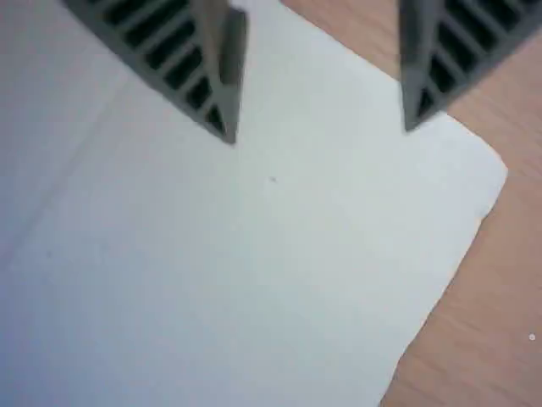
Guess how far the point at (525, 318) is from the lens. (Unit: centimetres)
20.0 cm

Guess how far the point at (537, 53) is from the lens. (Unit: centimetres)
20.3 cm

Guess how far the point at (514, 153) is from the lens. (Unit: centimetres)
20.4 cm

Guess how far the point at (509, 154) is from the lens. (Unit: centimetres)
20.5 cm

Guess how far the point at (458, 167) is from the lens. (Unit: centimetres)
19.1 cm

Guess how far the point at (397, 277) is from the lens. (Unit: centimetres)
19.1 cm

